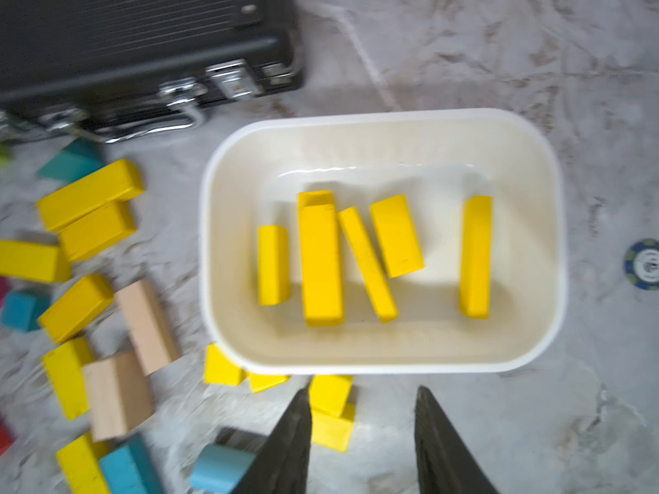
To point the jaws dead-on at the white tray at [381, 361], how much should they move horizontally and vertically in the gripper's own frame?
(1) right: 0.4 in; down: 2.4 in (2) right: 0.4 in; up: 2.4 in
1
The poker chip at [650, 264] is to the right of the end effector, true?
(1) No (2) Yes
2
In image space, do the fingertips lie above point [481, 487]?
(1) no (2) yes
2
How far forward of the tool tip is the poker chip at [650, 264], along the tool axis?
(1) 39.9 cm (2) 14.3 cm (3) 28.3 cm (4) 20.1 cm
2
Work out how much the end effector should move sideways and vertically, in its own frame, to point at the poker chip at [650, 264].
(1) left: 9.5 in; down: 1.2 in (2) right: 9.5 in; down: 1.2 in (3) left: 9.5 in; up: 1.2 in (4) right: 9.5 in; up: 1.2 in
2
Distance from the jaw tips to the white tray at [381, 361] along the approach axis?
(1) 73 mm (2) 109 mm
1
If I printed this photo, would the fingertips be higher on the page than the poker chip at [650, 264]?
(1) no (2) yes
1
